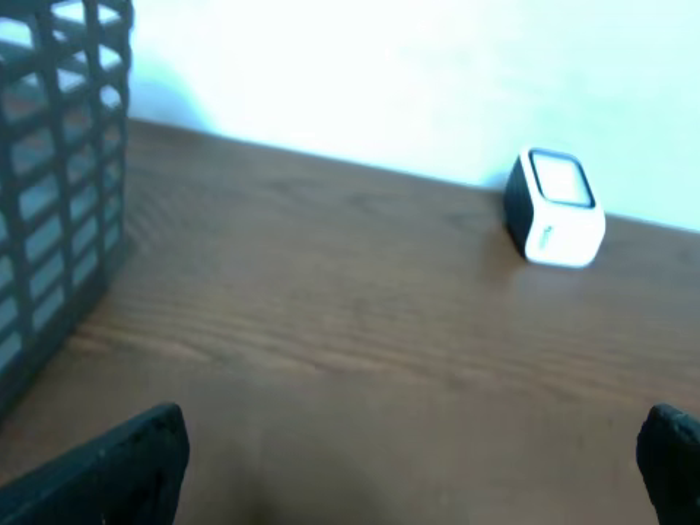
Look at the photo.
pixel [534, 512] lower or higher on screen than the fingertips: lower
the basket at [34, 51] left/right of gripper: left
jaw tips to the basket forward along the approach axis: 13.1 cm
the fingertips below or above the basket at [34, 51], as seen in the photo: below
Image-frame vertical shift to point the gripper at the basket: up
